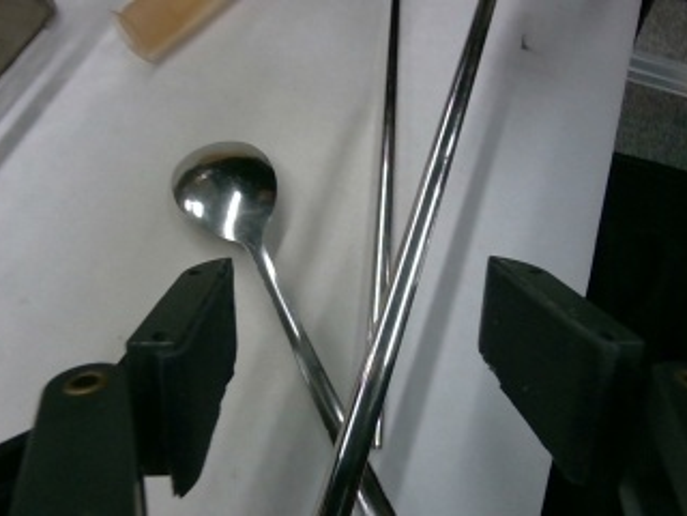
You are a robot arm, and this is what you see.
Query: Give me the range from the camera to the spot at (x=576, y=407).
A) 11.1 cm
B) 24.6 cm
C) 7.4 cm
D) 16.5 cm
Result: C) 7.4 cm
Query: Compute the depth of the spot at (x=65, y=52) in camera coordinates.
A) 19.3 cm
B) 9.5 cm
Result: A) 19.3 cm
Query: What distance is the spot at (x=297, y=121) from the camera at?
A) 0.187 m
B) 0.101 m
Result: A) 0.187 m
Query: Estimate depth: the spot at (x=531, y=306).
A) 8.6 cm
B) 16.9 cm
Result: A) 8.6 cm
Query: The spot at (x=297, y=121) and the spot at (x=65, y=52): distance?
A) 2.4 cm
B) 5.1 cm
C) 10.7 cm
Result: C) 10.7 cm
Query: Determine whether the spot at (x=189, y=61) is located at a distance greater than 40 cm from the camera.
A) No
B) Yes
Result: A) No
